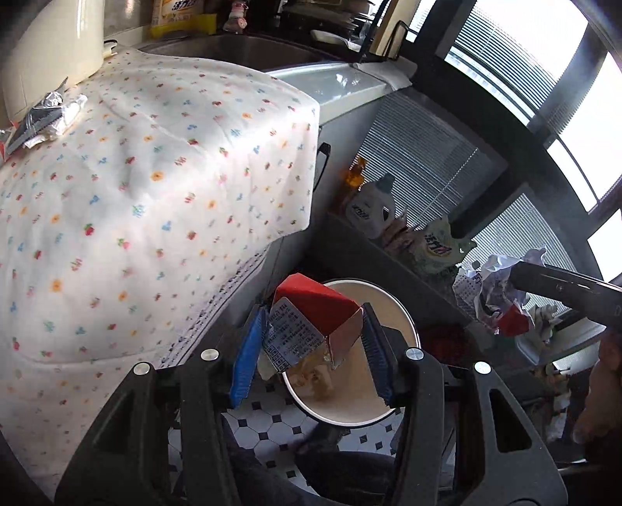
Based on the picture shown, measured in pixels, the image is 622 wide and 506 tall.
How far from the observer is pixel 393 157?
0.73 meters

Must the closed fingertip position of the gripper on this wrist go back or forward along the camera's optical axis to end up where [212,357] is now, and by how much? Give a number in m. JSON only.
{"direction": "back", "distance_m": 0.056}

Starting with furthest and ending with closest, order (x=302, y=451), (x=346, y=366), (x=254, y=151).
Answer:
(x=302, y=451), (x=346, y=366), (x=254, y=151)

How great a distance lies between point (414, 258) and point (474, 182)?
35.3cm

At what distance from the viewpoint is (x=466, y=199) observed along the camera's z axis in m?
0.68

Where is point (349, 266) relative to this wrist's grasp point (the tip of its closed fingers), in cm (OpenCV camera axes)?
(17.3, 4.2, 91.4)

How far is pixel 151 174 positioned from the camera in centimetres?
11.6

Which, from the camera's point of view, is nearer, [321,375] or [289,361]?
[289,361]

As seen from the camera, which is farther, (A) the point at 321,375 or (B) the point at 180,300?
(A) the point at 321,375

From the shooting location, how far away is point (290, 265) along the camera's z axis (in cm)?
90.2

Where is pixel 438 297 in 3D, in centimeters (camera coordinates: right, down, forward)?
(52.0, 19.5, 85.7)

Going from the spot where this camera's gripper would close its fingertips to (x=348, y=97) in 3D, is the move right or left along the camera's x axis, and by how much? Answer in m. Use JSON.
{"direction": "right", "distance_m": 0.051}

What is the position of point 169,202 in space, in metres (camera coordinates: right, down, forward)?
(-0.084, -0.028, 0.122)

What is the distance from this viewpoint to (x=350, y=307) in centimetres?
11.0

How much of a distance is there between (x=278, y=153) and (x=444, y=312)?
98.7 cm

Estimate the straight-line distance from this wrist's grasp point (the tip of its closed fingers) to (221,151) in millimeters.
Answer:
118

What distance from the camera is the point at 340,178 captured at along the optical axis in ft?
2.21

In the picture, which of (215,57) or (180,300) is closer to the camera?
(180,300)

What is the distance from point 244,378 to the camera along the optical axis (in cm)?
7.6

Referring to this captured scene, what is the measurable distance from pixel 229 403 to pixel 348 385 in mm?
499

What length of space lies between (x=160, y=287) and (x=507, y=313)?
234 millimetres

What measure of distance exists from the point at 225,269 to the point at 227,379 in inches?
7.58

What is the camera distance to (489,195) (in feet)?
2.02

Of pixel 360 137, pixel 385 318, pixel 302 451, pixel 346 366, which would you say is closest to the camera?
pixel 385 318

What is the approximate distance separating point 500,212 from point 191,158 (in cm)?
87.8

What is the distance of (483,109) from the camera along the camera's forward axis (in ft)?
1.49

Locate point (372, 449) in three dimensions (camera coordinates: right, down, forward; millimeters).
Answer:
(284, 922, 784)
